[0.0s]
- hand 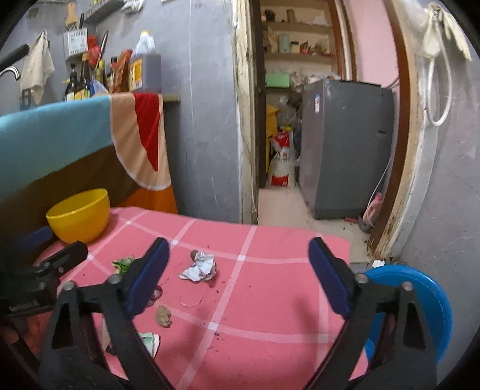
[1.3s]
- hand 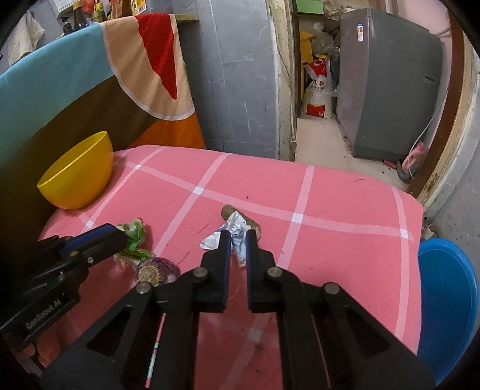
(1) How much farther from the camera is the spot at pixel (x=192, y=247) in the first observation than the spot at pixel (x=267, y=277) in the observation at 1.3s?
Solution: 7.0 inches
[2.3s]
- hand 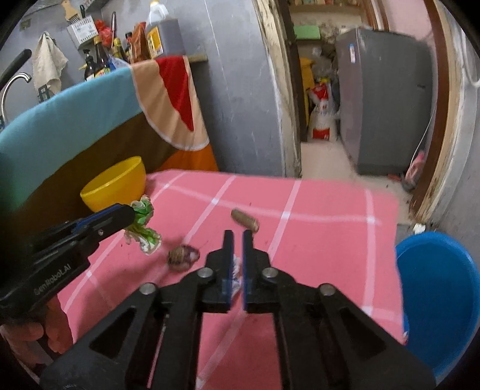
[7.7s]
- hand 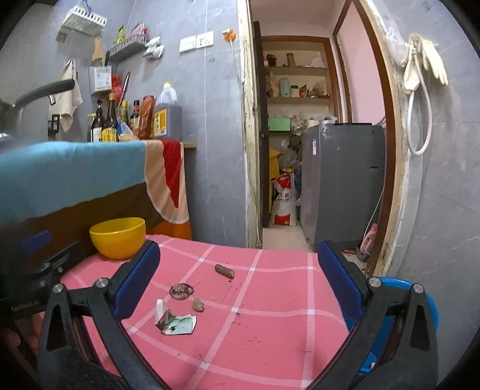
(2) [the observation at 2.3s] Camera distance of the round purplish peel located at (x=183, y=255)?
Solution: approximately 7.2 inches
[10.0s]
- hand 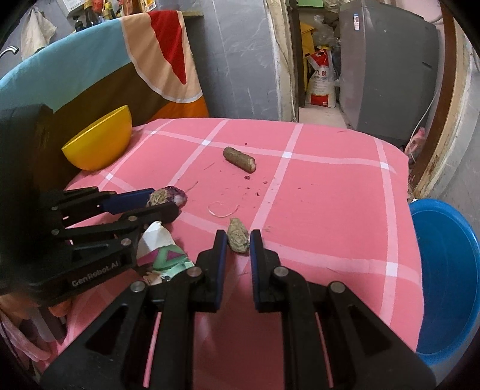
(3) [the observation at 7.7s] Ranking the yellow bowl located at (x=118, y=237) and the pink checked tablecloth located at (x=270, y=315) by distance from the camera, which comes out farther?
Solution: the yellow bowl
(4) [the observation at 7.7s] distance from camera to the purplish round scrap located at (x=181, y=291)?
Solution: approximately 9.3 inches
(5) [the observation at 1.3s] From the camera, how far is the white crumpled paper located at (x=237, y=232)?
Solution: approximately 5.0 inches
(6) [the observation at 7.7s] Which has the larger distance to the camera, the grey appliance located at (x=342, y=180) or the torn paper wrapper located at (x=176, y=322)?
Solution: the grey appliance
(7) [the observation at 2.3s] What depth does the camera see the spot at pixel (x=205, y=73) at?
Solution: approximately 21.0 inches
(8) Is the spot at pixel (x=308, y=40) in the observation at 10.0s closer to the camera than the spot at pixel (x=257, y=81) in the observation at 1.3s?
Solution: no
